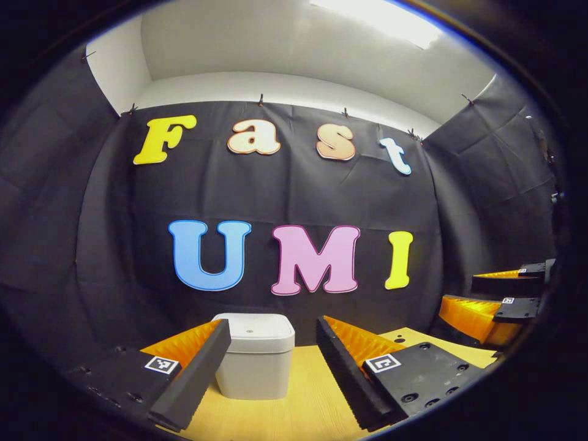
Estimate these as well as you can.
camera range gap the spot at pixel column 357, row 222 over the closed bin near column 256, row 358 = 19.4 in
the spot at pixel column 150, row 302 distance from viewpoint = 24.0 in
Euclidean distance the spot at pixel column 361, row 182 to the spot at pixel column 297, row 330 = 31.3 in
depth separation the spot at pixel column 297, row 330 to the spot at pixel column 361, row 182 = 5.3 in
camera depth of the spot at pixel column 260, row 160 = 32.2 in
the spot at pixel column 109, row 199 or the spot at pixel column 403, row 144 farther away = the spot at pixel column 403, row 144
Euclidean distance the spot at pixel column 150, row 302 to the closed bin near column 256, row 358 = 24.6 in
